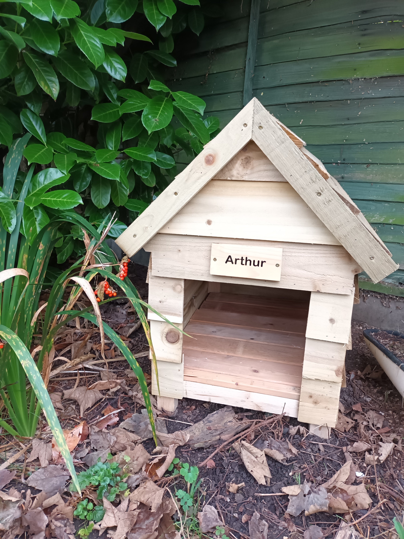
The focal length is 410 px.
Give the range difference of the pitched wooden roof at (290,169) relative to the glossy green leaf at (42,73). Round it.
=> -19 cm
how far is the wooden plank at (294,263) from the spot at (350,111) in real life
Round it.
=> 82 cm
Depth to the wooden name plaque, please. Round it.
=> 81 cm
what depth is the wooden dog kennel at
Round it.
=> 81 cm
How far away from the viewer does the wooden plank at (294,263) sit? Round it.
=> 80 cm
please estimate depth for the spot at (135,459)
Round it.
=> 83 cm
